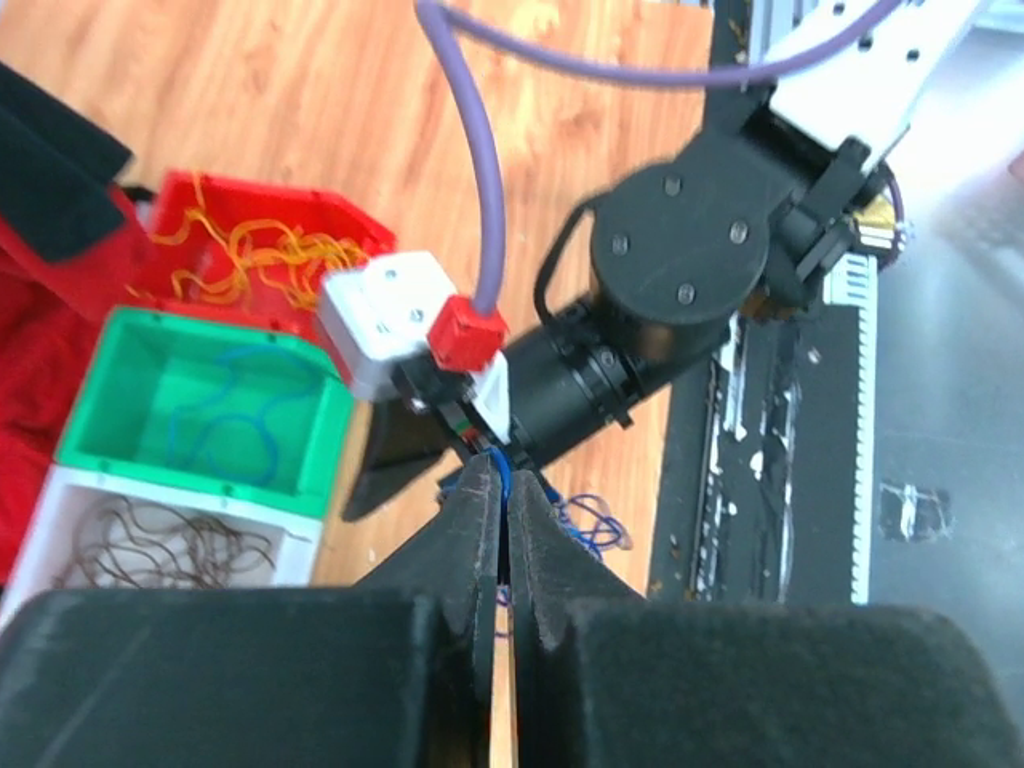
(1) i wonder if the green plastic bin at <213, 407> is wider than 60 mm
Return a boolean.
Solution: true
(2) Please tell me the depth of the green plastic bin at <213, 407> as seen from the camera. Report lengths in millimetres.
Solution: around 565 mm
(3) Let me know the depth of the red plastic bin at <312, 212>. Report lengths in millimetres.
Solution: around 550 mm
(4) how long the green plastic bin at <213, 407> is, in millimetres?
Solution: around 186 mm
(5) I want to know how far the red plastic bin at <312, 212> is from the green plastic bin at <213, 407>. Report lengths in millimetres.
Solution: around 179 mm
